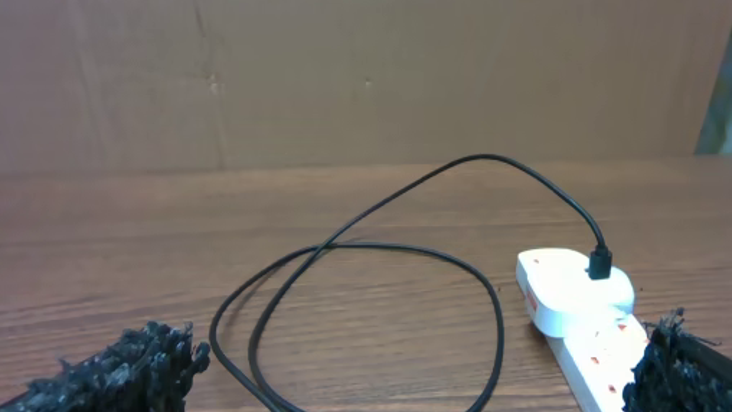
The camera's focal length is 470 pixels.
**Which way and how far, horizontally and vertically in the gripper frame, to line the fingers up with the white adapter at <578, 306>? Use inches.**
4.1 to the right, 5.2 down

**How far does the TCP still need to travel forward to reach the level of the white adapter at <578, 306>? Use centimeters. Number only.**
17.3

